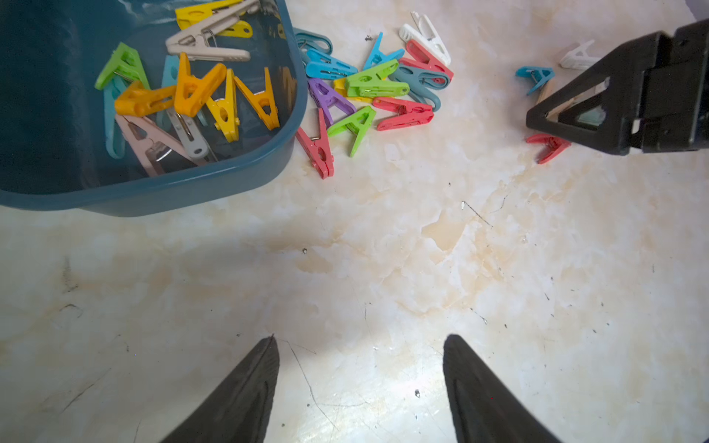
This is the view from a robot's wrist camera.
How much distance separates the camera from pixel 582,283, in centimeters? around 22.9 centimeters
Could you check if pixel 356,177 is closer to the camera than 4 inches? no
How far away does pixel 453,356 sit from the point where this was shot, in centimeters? around 8.7 centimeters
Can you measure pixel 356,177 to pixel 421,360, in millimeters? around 141 millimeters
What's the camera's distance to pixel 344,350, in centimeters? around 17.4 centimeters
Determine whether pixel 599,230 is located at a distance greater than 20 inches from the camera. no
